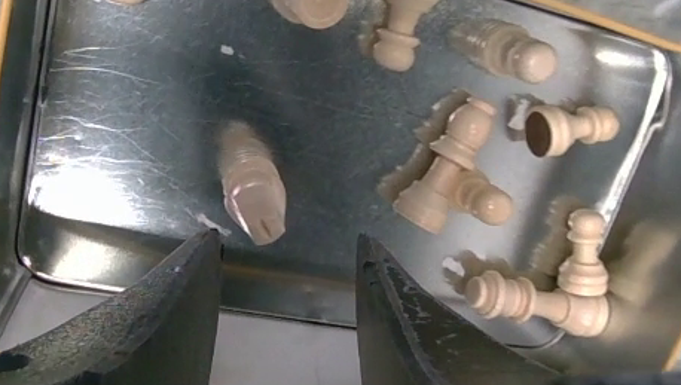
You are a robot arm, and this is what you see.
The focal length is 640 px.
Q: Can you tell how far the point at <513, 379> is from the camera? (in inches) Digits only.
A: 2.8
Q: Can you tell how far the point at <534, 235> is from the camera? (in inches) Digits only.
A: 8.8
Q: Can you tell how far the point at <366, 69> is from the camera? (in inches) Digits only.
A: 7.5
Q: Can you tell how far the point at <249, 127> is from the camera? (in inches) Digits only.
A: 7.4
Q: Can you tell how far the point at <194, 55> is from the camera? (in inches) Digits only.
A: 7.0
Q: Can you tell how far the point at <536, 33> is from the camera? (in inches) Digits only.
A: 7.7
